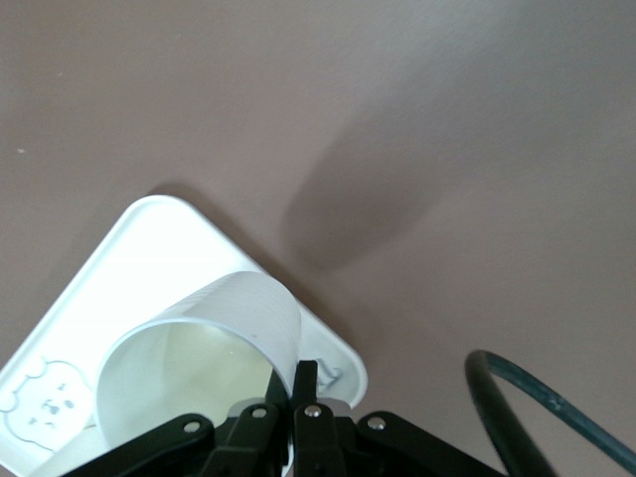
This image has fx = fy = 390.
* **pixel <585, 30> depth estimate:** 0.227 m
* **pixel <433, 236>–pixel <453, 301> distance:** 0.052 m
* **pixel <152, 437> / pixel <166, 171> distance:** 0.206 m
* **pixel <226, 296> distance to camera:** 0.160 m
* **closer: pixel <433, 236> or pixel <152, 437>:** pixel <152, 437>
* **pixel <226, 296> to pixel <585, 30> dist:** 0.255 m
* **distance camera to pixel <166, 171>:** 0.271 m
